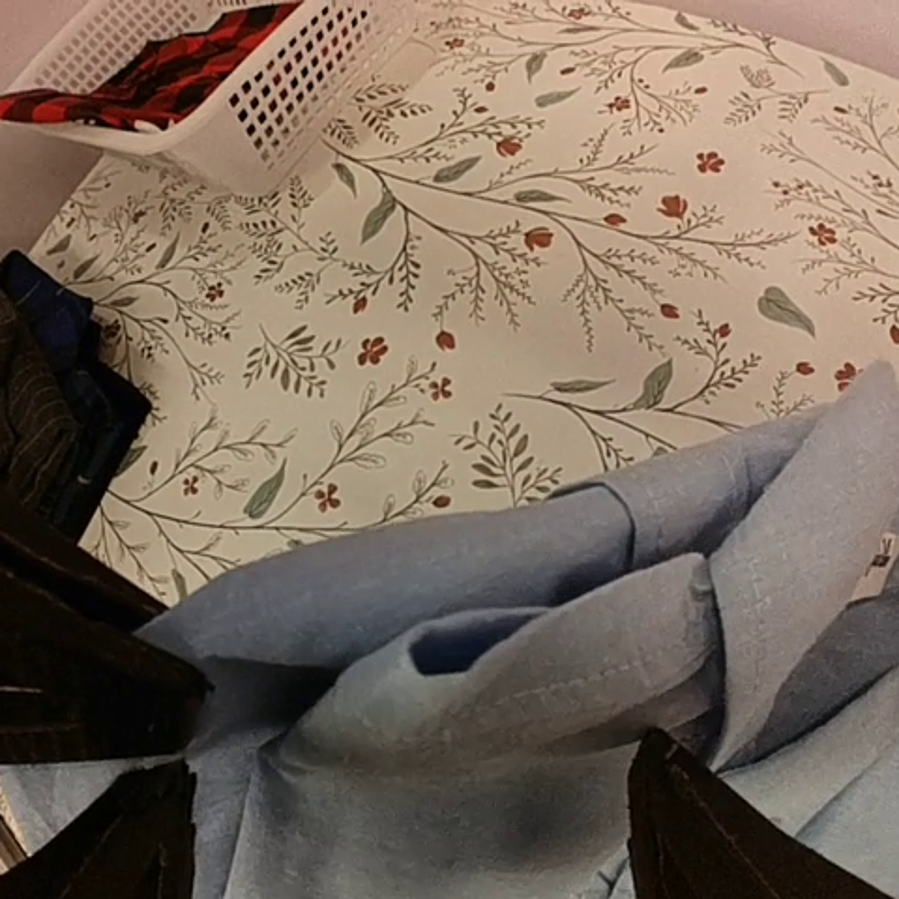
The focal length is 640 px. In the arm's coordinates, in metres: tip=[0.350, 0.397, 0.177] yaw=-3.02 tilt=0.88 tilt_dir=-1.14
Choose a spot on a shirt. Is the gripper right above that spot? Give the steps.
Shirt: pixel (587, 600)
Going straight down, the gripper lands at: (554, 719)
Error right in the image ≈ 0.031 m
Error up in the image ≈ 0.024 m
Image right, in the arm's axes = (cos(yaw), sin(yaw)) = (cos(-3.02), sin(-3.02)) = (-0.993, -0.121)
Image up, in the arm's axes = (-sin(yaw), cos(yaw)) = (0.121, -0.993)
Move = error right · image right + error up · image up = 0.031 · (-0.993, -0.121) + 0.024 · (0.121, -0.993) = (-0.028, -0.028) m
New position = tip + move = (0.350, 0.397) + (-0.028, -0.028) = (0.322, 0.369) m
Distance to move = √((-0.028)² + (-0.028)²) = 0.040 m
Lined up (within 0.02 m)? 0.040 ≥ 0.02, so no
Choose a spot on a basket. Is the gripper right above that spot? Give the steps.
Basket: pixel (296, 85)
Going straight down, the gripper lands at: (554, 719)
Error right in the image ≈ -0.101 m
Error up in the image ≈ 0.348 m
Image right, in the arm's axes = (cos(yaw), sin(yaw)) = (cos(-3.02), sin(-3.02)) = (-0.993, -0.121)
Image up, in the arm's axes = (-sin(yaw), cos(yaw)) = (0.121, -0.993)
Move = error right · image right + error up · image up = -0.101 · (-0.993, -0.121) + 0.348 · (0.121, -0.993) = (0.142, -0.333) m
New position = tip + move = (0.350, 0.397) + (0.142, -0.333) = (0.492, 0.064) m
Distance to move = √(0.142² + (-0.333)²) = 0.362 m
Lined up (within 0.02 m)? 0.362 ≥ 0.02, so no
